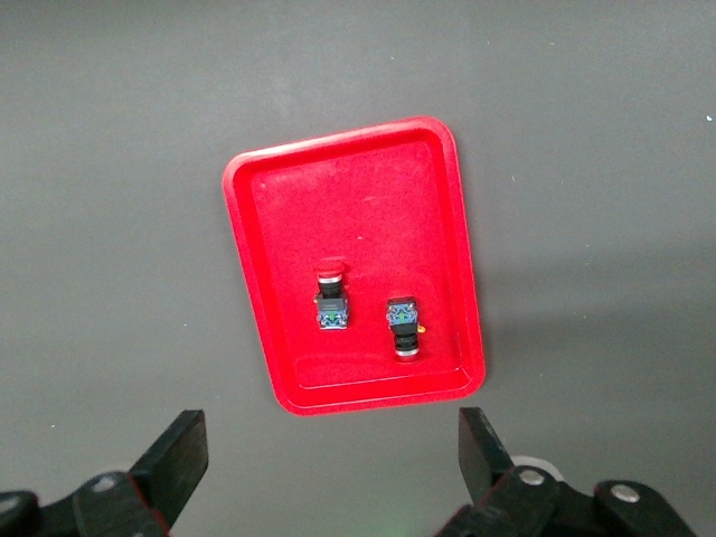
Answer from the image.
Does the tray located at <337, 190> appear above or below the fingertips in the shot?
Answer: above
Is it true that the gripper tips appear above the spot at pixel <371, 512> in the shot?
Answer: yes
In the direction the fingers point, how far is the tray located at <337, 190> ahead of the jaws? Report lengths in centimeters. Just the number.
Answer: 35.6
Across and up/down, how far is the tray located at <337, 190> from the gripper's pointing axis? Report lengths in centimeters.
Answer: left by 1.9 and up by 12.8
